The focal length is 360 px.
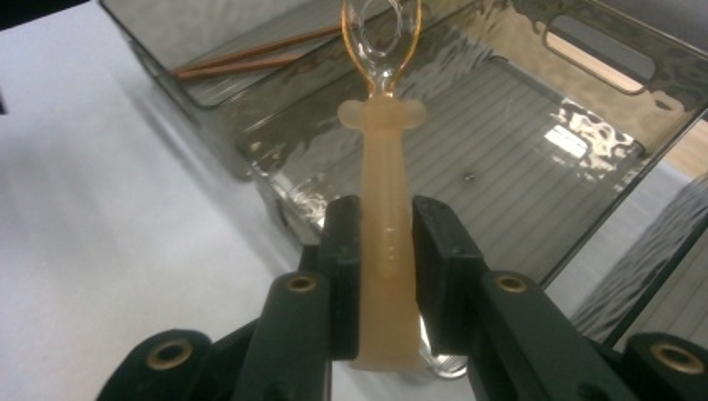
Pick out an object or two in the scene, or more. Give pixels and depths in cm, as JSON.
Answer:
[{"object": "spoon", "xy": [383, 209], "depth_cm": 8.7}]

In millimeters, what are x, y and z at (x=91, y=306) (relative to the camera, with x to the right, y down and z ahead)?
(-162, 65, 222)

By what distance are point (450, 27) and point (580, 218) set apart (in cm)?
16.4

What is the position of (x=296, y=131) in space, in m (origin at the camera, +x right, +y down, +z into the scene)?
(-0.035, -0.042, 0.220)

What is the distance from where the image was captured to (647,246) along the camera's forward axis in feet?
0.708

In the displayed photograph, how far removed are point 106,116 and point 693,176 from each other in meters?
0.465

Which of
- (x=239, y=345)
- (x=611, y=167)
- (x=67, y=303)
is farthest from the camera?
(x=611, y=167)

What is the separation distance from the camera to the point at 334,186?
0.865ft

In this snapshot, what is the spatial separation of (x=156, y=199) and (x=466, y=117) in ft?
0.810

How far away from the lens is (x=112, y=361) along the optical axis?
206 mm

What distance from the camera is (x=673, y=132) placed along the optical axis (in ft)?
0.849

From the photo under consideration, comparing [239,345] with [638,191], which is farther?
[638,191]

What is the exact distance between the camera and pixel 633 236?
0.246 metres

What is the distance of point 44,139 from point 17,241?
0.091 metres

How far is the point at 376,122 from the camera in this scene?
0.093m

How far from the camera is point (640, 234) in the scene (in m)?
0.246

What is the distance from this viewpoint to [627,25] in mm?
252

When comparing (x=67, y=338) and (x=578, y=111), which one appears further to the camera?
(x=578, y=111)
